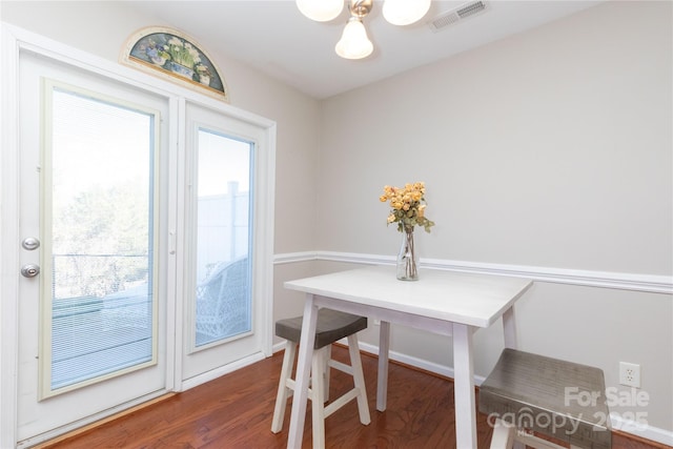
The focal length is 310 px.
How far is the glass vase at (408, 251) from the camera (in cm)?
159.5
